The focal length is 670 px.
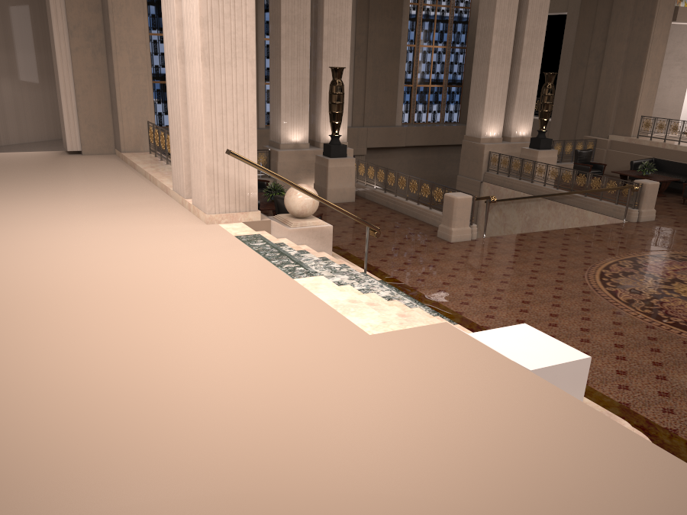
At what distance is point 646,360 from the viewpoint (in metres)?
7.54

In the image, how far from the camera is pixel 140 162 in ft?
41.3

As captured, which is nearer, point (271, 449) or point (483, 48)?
point (271, 449)

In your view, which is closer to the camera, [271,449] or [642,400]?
[271,449]

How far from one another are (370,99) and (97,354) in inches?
807

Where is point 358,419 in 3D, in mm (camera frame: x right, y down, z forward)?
(94, 1012, 4135)

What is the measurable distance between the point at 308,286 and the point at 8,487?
3648mm

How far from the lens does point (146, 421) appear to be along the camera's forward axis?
4.01m

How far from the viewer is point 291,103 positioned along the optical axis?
15816 millimetres

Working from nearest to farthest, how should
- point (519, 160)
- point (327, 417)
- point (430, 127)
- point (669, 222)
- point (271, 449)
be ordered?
point (271, 449) → point (327, 417) → point (669, 222) → point (519, 160) → point (430, 127)

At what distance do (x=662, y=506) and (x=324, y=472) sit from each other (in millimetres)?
1779

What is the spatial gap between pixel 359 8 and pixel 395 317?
19.1 m

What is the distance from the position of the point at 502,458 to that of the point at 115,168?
34.7 ft

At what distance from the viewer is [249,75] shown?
861cm

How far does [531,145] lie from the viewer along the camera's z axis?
1793 centimetres

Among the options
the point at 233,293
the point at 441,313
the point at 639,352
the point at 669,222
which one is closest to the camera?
the point at 233,293

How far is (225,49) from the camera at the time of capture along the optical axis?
27.6ft

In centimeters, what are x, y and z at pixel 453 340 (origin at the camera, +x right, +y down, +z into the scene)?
(89, 67, 541)

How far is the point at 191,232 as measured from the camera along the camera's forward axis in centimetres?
841

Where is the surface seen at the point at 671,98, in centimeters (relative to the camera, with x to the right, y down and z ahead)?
(1179, -567, 2518)

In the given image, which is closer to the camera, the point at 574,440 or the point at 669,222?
the point at 574,440

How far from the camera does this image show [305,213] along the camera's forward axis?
966 centimetres

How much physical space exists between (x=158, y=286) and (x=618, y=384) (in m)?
4.77
